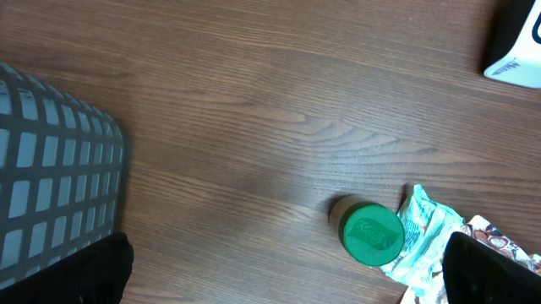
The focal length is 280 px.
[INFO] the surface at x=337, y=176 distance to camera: 14.9 inches
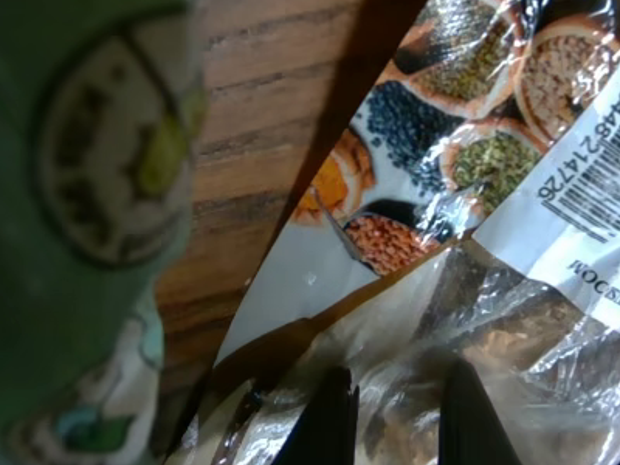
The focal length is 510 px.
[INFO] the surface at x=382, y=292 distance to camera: 3.4 inches
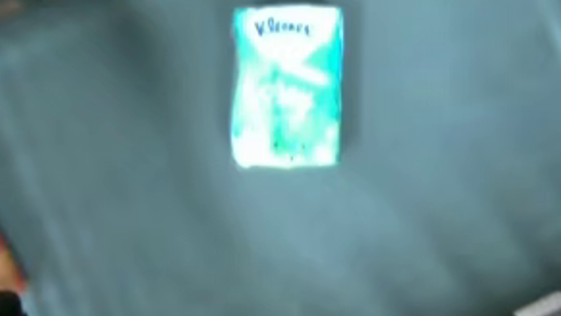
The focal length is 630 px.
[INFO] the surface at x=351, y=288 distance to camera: 12.6 inches
